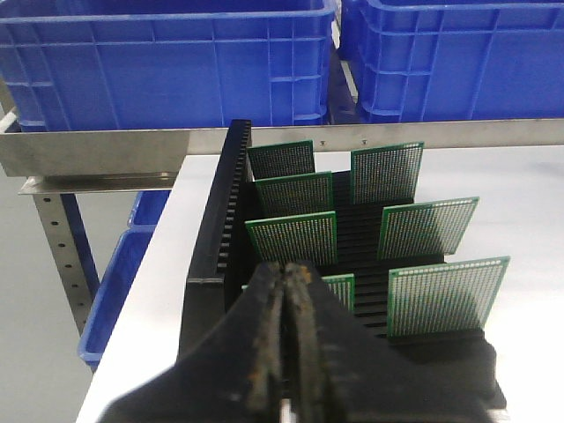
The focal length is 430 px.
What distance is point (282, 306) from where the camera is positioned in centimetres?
11.1

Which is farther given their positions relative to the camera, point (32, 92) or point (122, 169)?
point (122, 169)

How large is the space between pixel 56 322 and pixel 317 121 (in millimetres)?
1070

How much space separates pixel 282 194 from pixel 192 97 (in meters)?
0.267

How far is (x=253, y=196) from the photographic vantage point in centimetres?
36.7

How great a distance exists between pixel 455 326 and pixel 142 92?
451mm

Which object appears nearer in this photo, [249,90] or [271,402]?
[271,402]

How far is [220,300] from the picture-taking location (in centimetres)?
23.7

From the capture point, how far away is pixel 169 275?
0.378 meters

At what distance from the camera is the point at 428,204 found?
0.958ft

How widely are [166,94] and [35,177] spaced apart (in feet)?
0.808

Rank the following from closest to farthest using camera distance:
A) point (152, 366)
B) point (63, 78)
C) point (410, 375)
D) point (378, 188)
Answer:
1. point (410, 375)
2. point (152, 366)
3. point (378, 188)
4. point (63, 78)

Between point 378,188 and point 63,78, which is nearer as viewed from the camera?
point 378,188

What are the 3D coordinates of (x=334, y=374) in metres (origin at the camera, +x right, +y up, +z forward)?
(0.008, -0.028, 0.066)

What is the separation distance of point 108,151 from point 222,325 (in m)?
0.558

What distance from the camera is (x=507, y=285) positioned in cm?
35.6

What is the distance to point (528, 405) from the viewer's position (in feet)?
0.864

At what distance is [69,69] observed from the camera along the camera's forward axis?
0.530 m

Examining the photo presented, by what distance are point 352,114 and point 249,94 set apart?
0.488 ft

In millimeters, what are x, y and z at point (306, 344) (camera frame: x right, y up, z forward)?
(5, -30, 87)

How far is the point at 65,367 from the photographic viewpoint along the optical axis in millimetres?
1112

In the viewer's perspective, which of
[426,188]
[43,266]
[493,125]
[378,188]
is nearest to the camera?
[378,188]

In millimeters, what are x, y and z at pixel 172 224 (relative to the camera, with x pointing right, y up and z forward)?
(-114, -34, 448)
